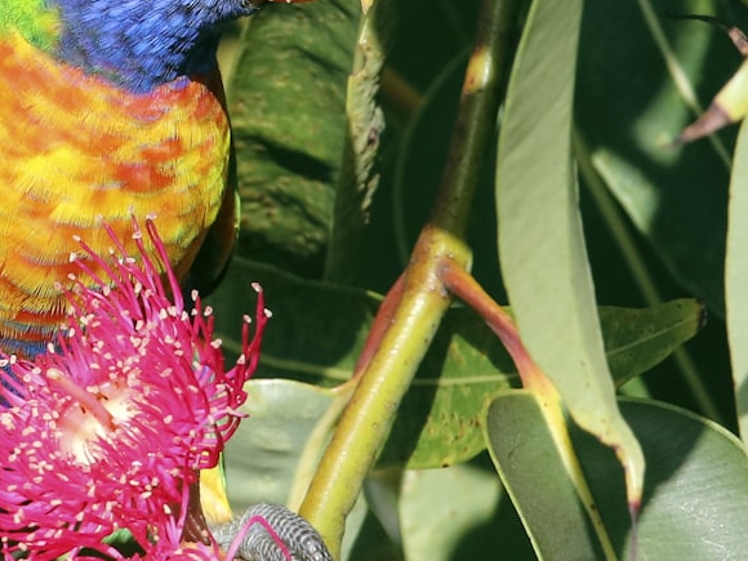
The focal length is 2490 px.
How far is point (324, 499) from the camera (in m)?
0.437
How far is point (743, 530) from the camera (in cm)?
43.5
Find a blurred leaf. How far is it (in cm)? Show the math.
Location: (444, 374)
Opposite edges: (227, 347), (688, 339)
Span in the image = sqrt((688 - 227)^2 + (347 - 339)^2) = 461 px
Actual span: about 8.9 cm
Depth = focal length * actual span / span in the image = 2490 * 8.9 / 461 = 48.1 cm
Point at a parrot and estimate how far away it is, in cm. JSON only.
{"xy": [43, 106], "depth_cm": 52.5}
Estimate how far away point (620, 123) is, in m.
0.532
